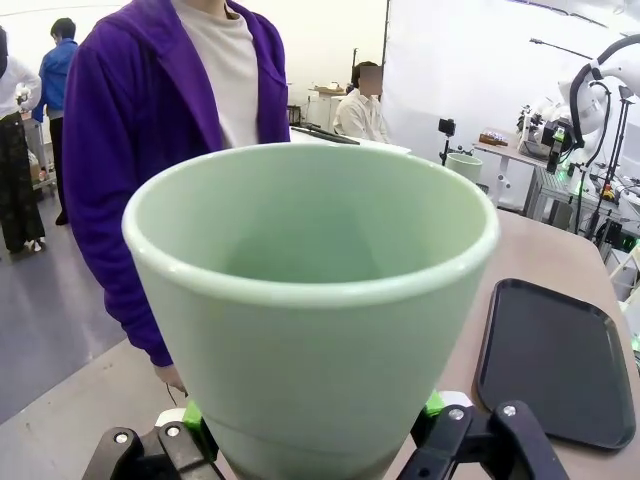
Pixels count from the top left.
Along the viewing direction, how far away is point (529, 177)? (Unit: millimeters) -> about 2366 mm
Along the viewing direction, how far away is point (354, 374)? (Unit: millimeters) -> about 57 mm
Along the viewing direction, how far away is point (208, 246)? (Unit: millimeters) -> about 97 mm
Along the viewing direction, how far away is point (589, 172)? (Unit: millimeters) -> about 1709 mm
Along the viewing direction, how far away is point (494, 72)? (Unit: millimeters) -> about 2520 mm
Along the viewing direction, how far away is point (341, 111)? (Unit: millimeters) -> about 2471 mm
